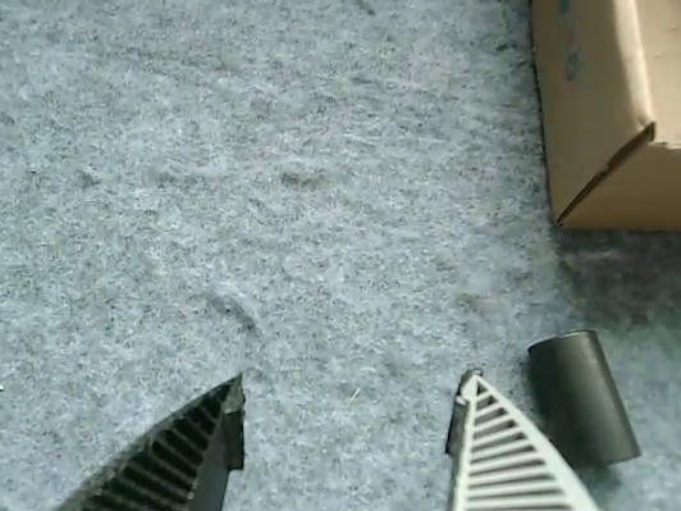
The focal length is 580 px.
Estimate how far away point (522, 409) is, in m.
0.16
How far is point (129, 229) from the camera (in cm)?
18.8
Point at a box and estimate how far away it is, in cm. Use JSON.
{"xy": [608, 117], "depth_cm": 14.0}
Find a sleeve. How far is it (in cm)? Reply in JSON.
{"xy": [581, 397], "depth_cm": 15.0}
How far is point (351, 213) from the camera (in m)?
0.18
